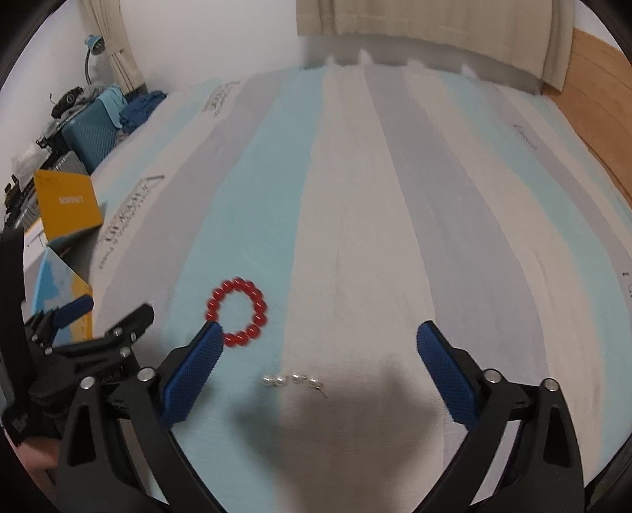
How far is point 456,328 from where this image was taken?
210 millimetres

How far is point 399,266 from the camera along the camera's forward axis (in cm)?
25.9

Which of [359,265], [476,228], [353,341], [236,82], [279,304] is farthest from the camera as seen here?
[236,82]

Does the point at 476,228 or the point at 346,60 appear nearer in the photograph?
the point at 476,228

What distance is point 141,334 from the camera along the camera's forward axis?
5.29 inches

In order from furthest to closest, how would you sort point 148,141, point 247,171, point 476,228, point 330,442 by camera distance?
point 148,141 > point 247,171 > point 476,228 > point 330,442

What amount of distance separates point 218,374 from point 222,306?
0.074m

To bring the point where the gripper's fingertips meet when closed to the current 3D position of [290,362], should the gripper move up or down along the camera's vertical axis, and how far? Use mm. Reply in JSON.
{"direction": "down", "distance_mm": 59}

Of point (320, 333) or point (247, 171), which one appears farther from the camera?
point (247, 171)

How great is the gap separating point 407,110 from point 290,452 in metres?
0.705

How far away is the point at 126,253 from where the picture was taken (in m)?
0.301

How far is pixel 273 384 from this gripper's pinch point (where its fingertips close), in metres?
0.109

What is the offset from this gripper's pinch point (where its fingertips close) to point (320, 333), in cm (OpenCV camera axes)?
(-0.4, 3.6, 9.2)

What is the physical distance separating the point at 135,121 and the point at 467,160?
4.020 feet

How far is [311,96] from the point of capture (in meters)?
0.601

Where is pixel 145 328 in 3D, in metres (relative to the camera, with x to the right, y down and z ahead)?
(-0.135, 0.054, 0.142)

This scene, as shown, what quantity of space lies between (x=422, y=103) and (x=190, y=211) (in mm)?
652

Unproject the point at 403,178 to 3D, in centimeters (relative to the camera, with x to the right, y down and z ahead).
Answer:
(12.7, -12.5, 35.8)

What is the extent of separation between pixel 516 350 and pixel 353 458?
0.647 ft

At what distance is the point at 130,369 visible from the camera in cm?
9.3

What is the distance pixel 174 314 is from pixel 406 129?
0.548 meters

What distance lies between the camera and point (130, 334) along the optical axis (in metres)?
0.121

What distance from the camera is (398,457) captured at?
0.147m

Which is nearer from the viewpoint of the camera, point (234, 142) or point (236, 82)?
point (234, 142)

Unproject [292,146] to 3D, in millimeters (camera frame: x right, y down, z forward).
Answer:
(-60, -217, 439)

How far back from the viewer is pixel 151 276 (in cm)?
27.2

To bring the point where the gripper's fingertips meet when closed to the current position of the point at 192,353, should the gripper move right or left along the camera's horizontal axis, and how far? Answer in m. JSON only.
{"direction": "left", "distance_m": 0.052}
